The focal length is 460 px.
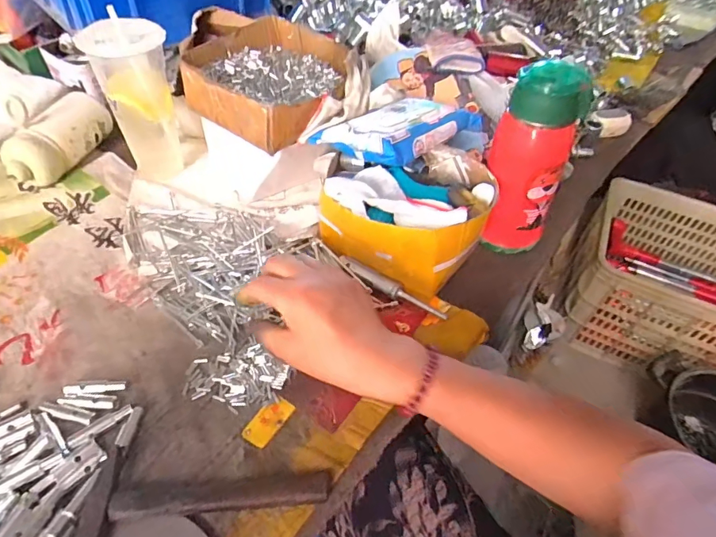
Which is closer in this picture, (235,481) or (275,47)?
(235,481)

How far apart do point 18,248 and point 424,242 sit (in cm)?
46.0

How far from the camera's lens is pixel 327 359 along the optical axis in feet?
1.168

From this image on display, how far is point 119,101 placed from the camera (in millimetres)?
524

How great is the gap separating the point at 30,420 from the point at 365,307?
0.300 m

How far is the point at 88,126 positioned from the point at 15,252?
19.6 cm

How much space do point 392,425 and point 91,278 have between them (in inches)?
14.12

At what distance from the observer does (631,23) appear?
3.321 ft

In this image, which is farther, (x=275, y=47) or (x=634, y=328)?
(x=634, y=328)

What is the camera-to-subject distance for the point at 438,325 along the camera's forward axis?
0.470 metres

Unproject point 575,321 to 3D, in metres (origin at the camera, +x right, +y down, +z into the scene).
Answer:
(0.529, 0.129, 1.104)

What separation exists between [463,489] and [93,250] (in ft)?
1.631

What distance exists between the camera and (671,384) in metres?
0.984

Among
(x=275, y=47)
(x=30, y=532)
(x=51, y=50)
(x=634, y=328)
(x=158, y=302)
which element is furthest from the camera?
(x=634, y=328)

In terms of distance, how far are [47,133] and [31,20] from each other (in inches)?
11.10

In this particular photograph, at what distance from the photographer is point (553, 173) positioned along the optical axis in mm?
466

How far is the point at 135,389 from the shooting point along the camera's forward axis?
418 millimetres

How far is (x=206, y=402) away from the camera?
408mm

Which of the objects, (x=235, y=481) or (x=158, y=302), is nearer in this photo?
(x=235, y=481)

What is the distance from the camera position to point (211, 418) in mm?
399

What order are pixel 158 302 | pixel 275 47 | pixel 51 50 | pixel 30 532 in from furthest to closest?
pixel 51 50, pixel 275 47, pixel 158 302, pixel 30 532

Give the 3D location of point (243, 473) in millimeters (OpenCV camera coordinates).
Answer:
(-91, 164, 368)

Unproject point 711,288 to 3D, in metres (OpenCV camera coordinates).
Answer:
(0.941, 0.053, 1.203)
